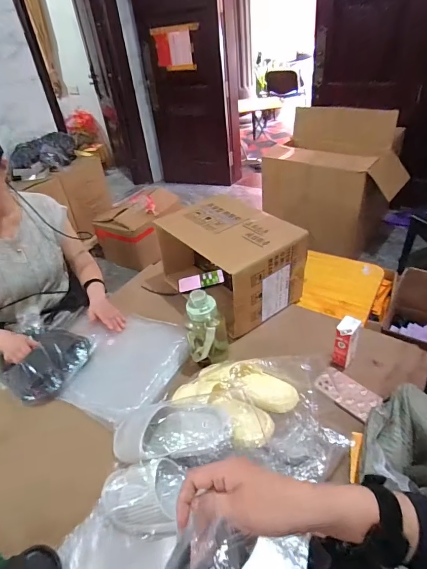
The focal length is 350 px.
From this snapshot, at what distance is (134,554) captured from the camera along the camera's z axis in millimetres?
598

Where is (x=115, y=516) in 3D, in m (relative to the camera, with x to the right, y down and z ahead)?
(-0.178, 0.422, 0.645)

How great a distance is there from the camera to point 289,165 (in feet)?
6.13

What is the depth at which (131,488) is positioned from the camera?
66.7cm

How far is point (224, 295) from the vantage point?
113.3 centimetres

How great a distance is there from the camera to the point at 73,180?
2.20 meters

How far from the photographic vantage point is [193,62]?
2489 mm

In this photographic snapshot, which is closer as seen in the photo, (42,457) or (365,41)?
(42,457)

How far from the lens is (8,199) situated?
102.7 centimetres

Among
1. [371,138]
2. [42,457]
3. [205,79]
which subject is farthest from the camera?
[205,79]

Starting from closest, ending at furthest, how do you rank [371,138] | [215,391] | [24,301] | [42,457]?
[215,391]
[42,457]
[24,301]
[371,138]

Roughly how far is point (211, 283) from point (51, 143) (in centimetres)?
170.5

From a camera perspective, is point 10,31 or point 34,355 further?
point 10,31

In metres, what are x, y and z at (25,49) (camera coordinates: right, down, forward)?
(-1.112, -1.391, 2.099)

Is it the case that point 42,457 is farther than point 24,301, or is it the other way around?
point 24,301

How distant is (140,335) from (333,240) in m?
1.39

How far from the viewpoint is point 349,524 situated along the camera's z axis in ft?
0.96

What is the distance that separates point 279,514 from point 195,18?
278.7cm

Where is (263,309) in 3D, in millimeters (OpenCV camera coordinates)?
(140, 69, 995)

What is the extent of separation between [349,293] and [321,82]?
1.66 metres

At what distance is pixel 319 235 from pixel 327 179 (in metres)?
0.36

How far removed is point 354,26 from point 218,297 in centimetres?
180.8

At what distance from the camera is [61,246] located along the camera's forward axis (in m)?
1.18
